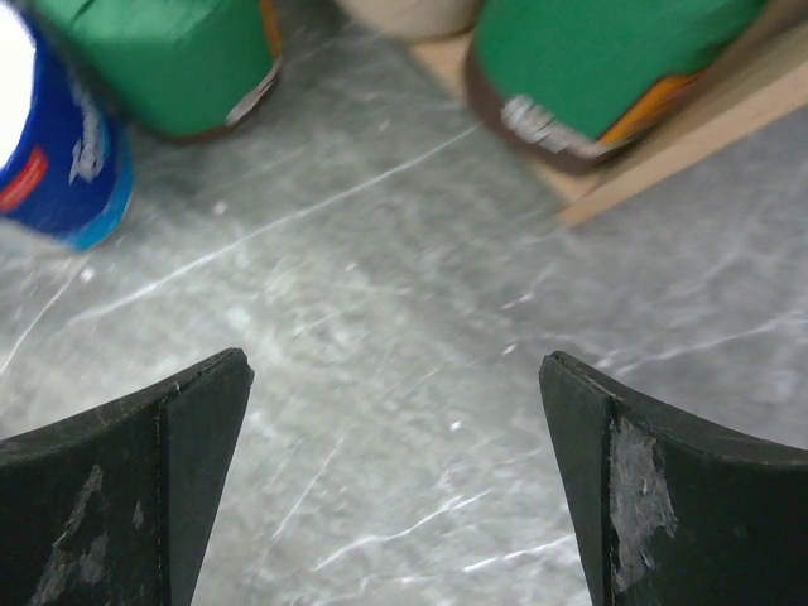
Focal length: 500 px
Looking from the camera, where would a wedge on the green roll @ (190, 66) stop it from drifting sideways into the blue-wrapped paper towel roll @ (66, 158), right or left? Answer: left
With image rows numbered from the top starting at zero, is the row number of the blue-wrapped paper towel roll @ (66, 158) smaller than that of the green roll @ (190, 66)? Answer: no
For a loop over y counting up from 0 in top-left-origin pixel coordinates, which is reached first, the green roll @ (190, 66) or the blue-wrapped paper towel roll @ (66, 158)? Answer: the green roll
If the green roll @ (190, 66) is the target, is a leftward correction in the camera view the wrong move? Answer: no
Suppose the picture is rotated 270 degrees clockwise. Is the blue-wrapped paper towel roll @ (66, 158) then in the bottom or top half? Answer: bottom
